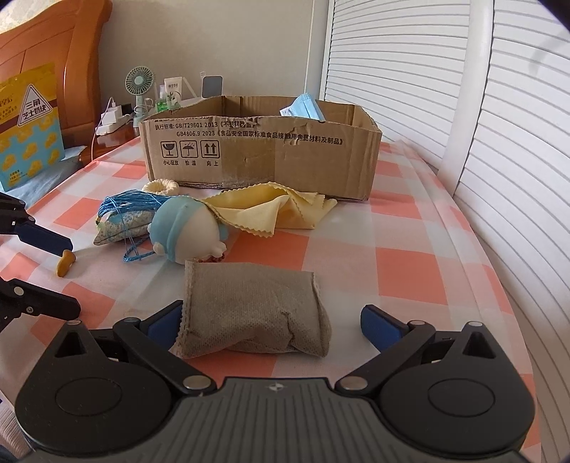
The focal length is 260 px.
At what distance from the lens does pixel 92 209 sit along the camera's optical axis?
24.6cm

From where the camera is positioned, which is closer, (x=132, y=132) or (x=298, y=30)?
(x=132, y=132)

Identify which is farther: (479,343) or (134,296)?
(134,296)

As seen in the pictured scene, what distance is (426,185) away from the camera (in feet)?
1.067

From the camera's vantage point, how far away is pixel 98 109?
699 millimetres

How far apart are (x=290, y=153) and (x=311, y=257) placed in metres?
0.106

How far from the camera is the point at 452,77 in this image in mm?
328

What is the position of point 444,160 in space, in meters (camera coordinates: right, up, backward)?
(0.282, 0.141, -0.366)

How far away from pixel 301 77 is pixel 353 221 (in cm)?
95.2

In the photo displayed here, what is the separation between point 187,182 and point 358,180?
18.4 centimetres

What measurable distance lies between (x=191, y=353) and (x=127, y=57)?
112.1 centimetres

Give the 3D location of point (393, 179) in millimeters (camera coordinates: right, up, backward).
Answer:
(159, 88, -328)

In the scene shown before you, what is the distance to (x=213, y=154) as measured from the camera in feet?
0.839

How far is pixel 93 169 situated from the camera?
32.5 centimetres

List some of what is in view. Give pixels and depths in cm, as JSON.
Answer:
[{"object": "small fan", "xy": [139, 89], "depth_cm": 68.0}, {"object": "yellow cloth", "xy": [263, 210], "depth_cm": 18.4}, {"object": "grey fabric pouch", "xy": [255, 313], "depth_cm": 13.1}]

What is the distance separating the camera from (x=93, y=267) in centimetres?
17.7

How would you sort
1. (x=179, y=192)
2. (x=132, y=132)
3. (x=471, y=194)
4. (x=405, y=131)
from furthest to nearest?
(x=132, y=132) > (x=405, y=131) > (x=471, y=194) > (x=179, y=192)

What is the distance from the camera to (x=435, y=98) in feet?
1.284
